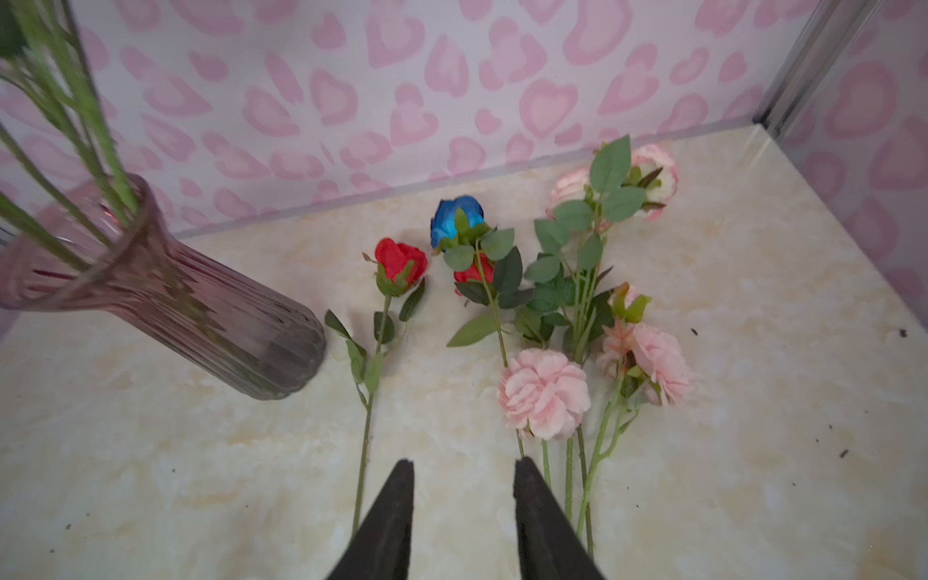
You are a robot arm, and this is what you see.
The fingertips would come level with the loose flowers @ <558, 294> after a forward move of 244 mm.
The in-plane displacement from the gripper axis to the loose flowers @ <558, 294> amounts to 107 mm right and 71 mm down.
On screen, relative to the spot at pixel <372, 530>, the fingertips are higher.
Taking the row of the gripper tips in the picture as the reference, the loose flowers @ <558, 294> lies above it.
